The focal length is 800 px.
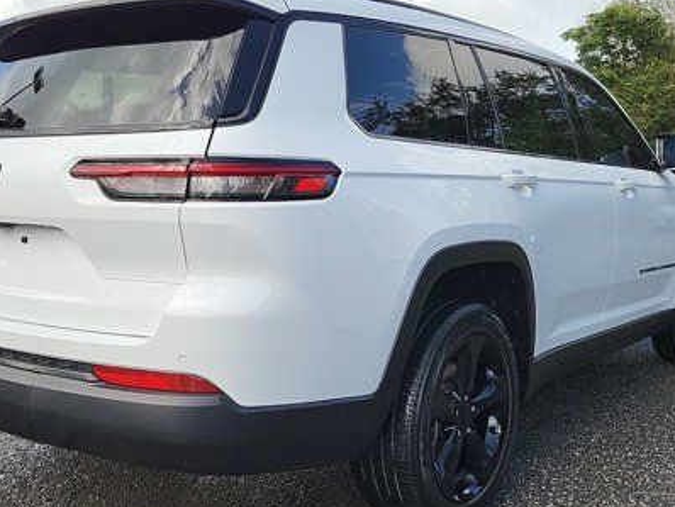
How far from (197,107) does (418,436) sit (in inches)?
46.2

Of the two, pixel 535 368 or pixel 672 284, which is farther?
pixel 672 284

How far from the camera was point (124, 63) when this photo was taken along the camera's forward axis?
2.34m

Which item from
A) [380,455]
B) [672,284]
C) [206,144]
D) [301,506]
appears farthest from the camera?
[672,284]

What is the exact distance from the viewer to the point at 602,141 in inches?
155

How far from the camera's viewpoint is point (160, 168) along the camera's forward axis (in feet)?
6.70

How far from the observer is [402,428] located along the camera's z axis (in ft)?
7.97

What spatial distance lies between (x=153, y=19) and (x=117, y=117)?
334 millimetres

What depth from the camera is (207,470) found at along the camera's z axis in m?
2.11

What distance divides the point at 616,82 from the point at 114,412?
4183 centimetres

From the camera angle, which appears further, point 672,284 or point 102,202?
point 672,284

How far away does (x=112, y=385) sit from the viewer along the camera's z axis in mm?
2142

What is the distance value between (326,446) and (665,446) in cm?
203

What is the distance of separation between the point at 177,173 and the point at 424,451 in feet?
3.79

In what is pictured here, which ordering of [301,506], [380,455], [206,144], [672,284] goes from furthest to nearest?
[672,284] > [301,506] > [380,455] > [206,144]

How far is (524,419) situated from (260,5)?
8.32 feet

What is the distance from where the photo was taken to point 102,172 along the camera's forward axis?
212 centimetres

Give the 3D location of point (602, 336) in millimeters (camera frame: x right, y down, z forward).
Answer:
(1216, 381, 3704)

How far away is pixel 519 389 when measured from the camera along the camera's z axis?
305 centimetres

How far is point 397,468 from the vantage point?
8.01 feet

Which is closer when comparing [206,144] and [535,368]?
[206,144]

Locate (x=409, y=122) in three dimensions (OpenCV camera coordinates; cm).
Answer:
(23, -42, 258)

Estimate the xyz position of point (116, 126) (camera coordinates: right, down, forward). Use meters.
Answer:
(-0.60, -0.35, 2.18)
